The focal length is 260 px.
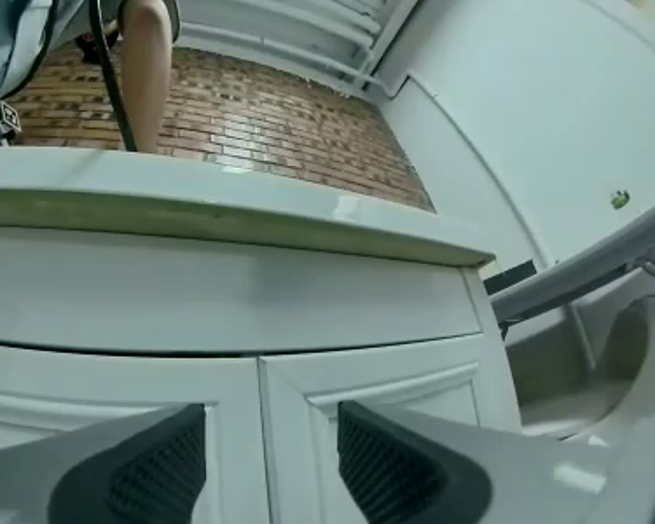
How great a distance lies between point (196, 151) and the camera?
84.9 centimetres

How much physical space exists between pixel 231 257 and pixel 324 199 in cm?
9.1

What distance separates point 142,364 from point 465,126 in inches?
70.11

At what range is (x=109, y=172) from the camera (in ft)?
0.44

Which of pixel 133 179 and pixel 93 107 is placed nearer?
pixel 133 179

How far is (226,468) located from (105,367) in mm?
99

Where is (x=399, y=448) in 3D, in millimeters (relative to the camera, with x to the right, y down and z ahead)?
(26, 60, 76)

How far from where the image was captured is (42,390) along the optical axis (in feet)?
0.29

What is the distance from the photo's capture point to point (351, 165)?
1.32 m

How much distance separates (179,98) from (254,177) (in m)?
1.15

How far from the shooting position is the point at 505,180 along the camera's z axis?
1.23 m

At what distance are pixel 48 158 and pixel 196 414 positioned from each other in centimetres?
19.8

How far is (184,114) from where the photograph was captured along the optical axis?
0.91m

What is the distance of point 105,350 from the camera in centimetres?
12.2

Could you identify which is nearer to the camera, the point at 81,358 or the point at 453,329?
the point at 81,358

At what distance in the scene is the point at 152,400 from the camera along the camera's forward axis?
12.5 centimetres

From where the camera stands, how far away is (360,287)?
251 mm

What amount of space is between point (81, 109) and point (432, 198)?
1.84 metres

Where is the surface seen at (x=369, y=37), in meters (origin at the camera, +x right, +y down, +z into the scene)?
(0.395, -1.677, 1.682)

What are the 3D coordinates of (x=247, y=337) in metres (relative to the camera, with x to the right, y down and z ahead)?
(-0.055, 0.054, 0.176)

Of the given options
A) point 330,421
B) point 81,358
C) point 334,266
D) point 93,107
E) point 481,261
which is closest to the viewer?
point 81,358

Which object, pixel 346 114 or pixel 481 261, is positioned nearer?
pixel 481 261

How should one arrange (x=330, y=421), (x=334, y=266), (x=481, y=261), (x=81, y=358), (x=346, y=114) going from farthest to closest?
(x=346, y=114)
(x=481, y=261)
(x=334, y=266)
(x=330, y=421)
(x=81, y=358)
